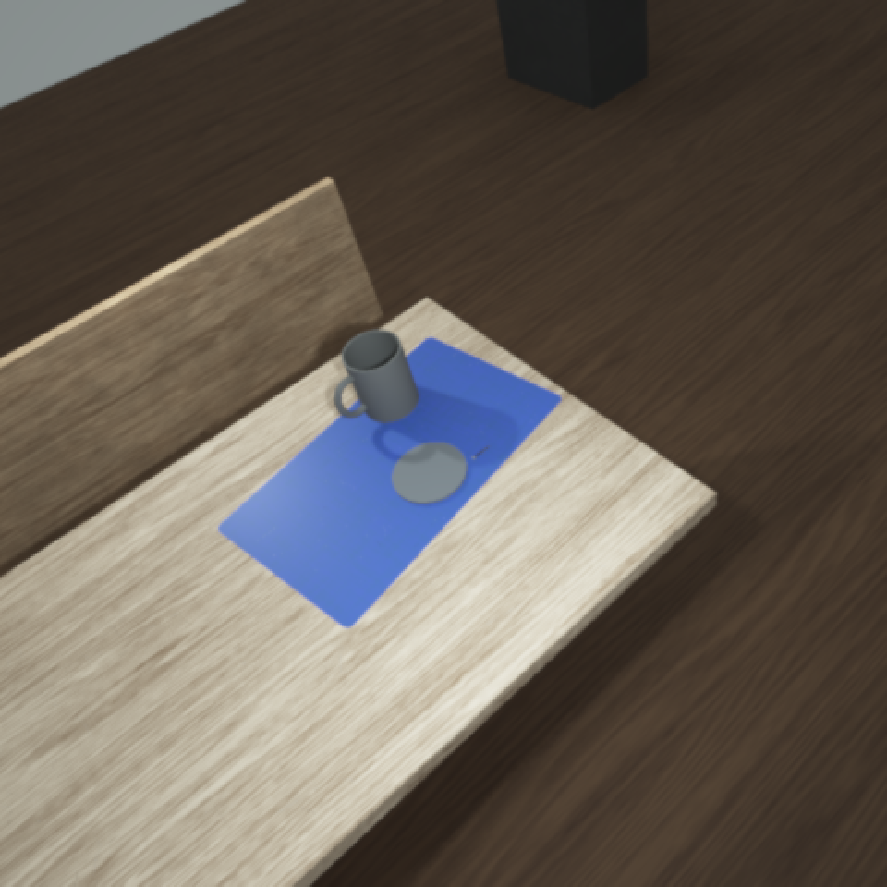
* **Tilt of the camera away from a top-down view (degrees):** 43 deg
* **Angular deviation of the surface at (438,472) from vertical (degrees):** 90 deg
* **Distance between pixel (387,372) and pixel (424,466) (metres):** 0.129 m
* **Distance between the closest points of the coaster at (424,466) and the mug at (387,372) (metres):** 0.062 m
